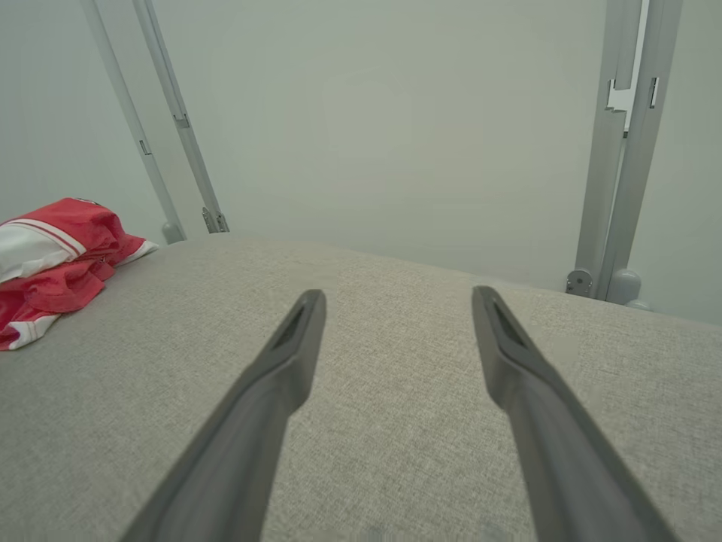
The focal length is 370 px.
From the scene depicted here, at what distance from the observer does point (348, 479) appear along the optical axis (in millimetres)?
178

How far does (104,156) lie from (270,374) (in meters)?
1.035

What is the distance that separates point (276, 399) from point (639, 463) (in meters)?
0.176

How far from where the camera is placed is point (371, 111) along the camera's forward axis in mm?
652

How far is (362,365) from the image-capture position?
246mm

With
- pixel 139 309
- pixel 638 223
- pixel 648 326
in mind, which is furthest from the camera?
pixel 638 223

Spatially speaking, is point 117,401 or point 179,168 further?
point 179,168

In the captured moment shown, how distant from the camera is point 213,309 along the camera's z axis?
1.140 feet

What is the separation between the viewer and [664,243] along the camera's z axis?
46.9 cm

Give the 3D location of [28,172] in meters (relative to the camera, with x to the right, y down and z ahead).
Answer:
(-0.686, -0.204, 0.788)

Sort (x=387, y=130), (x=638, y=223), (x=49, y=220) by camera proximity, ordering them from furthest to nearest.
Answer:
(x=387, y=130) → (x=638, y=223) → (x=49, y=220)

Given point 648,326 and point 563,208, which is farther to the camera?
point 563,208

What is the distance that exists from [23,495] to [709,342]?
0.421 meters

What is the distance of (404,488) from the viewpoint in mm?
170

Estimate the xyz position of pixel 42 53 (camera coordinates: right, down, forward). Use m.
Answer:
(-0.647, -0.442, 0.766)

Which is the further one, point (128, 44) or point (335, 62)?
point (128, 44)

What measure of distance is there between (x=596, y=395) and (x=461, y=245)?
18.86 inches

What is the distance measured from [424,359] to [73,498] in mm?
208

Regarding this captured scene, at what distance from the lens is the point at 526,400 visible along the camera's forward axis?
7.1 centimetres

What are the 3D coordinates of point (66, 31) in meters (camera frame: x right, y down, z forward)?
(-0.618, -0.504, 0.790)

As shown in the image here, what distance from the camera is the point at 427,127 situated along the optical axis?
23.58 inches

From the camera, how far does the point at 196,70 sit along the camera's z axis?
0.896 metres

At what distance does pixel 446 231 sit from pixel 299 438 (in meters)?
0.523
